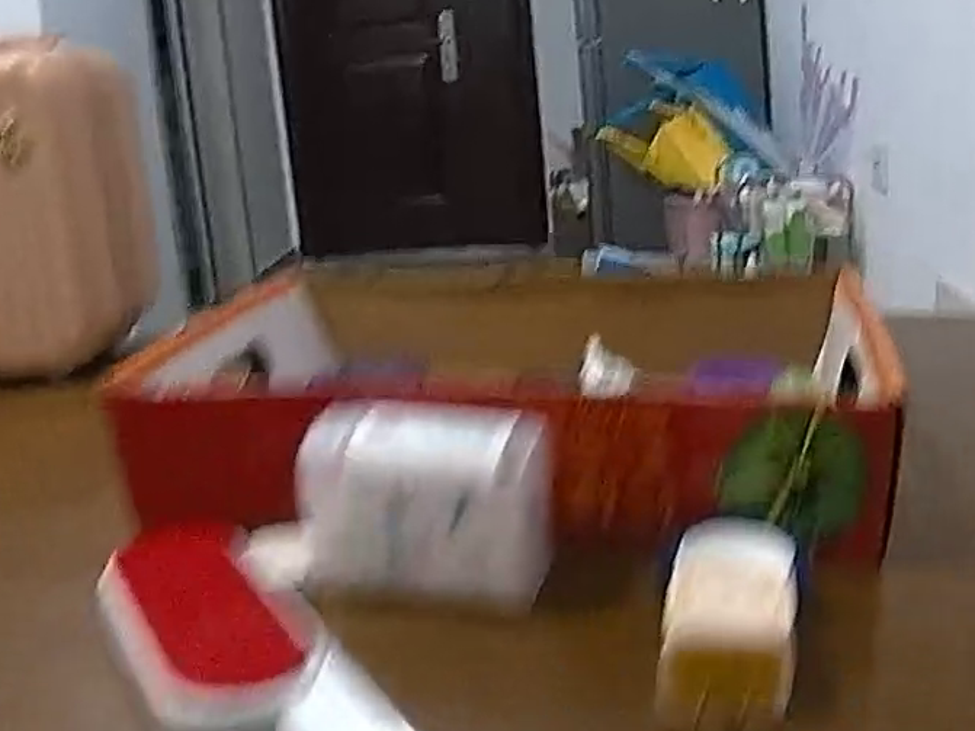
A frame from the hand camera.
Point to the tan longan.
I can't tell, because I don't see any tan longan.
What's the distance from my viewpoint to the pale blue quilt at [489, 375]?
I don't see any pale blue quilt in this image.
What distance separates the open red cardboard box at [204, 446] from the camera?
45.6cm
